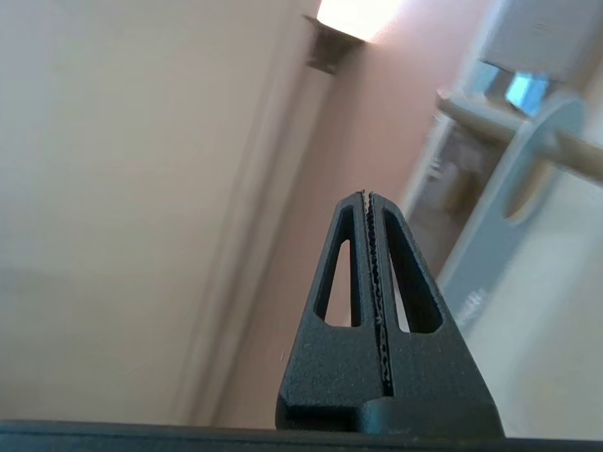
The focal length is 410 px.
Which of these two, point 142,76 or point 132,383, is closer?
point 142,76

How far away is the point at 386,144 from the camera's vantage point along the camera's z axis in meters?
0.462

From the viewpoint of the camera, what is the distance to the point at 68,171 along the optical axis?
1.782 feet

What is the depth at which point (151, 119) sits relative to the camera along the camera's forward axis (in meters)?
0.548

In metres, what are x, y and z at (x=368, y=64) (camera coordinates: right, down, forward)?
(0.085, -0.203, 0.505)

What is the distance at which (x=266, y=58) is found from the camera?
0.548m

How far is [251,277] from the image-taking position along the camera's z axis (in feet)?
2.342

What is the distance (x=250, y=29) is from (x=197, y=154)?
182 mm

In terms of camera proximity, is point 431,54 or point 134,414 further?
point 134,414

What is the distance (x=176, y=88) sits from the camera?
0.537 meters

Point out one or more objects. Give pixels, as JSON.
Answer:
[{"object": "handle", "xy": [600, 166]}, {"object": "sign", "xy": [500, 220]}]

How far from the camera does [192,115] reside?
1.834 ft

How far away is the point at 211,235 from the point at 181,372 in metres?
0.277

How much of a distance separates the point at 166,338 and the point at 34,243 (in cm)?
25.2

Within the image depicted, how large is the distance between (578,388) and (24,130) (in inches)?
23.88

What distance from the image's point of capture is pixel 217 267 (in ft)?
2.234

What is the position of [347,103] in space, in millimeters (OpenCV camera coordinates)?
(62, -162, 536)
